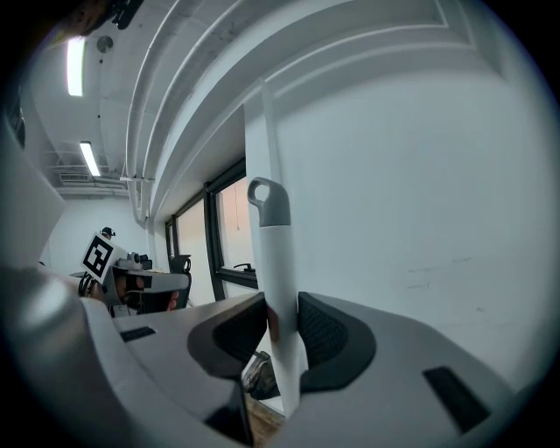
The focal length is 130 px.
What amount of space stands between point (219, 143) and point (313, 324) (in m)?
0.95

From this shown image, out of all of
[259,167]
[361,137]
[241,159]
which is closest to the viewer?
[361,137]

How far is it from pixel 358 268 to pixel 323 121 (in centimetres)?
41.7

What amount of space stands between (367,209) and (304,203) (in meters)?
0.17

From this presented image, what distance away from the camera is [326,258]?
33.1 cm

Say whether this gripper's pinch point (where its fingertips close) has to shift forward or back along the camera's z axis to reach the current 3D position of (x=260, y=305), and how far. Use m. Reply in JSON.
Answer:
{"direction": "back", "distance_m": 0.019}

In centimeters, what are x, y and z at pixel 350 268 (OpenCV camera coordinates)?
(16.9, 10.2, 29.6)

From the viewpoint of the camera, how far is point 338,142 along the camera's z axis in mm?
301

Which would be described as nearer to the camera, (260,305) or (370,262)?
(260,305)

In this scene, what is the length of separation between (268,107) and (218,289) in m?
1.42

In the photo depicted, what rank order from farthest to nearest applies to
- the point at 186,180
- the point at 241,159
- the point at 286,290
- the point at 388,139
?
the point at 186,180 > the point at 241,159 > the point at 388,139 > the point at 286,290

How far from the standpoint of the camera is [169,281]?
16.8 centimetres

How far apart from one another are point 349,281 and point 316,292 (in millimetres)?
101

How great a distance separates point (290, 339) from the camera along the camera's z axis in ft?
0.30

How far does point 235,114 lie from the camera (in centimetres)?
51.2

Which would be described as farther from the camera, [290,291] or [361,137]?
[361,137]

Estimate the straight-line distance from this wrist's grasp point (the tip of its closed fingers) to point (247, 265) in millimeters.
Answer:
934

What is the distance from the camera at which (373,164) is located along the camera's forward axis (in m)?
0.26

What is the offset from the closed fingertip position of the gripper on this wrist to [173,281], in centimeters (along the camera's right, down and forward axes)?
(-17.3, 3.8, 6.7)

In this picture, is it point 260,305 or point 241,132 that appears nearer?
point 260,305

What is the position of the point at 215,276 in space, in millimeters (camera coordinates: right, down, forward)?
(-635, 474, 1147)

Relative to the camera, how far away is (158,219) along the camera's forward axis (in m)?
2.21

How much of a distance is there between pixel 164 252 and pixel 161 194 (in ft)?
6.13

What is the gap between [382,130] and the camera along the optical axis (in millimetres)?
232

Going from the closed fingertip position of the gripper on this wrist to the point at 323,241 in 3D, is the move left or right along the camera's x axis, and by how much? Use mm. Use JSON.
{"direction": "right", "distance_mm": 116}

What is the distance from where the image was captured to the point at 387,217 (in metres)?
0.25

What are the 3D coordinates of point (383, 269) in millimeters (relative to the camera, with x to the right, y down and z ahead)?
(232, 97, 250)
